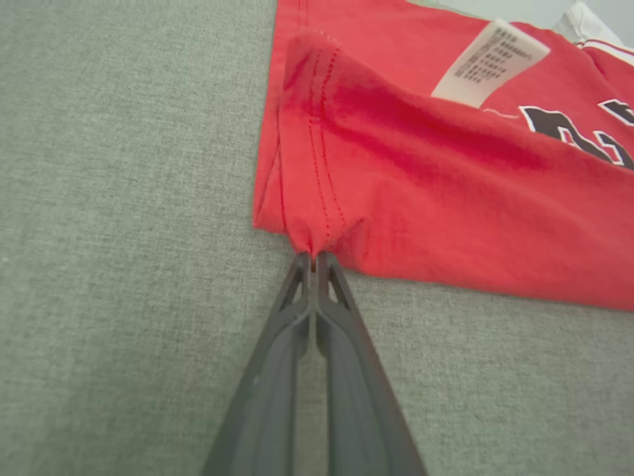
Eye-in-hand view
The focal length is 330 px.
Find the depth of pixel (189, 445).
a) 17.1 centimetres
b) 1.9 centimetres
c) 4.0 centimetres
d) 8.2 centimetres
d)
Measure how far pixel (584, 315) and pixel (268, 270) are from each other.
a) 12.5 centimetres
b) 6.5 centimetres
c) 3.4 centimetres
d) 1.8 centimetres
a)
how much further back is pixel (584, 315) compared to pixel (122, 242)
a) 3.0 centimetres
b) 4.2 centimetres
a)
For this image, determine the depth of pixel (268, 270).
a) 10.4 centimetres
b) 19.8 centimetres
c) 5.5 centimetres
a)
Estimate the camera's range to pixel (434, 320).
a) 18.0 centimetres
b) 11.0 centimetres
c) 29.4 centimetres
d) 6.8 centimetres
b)
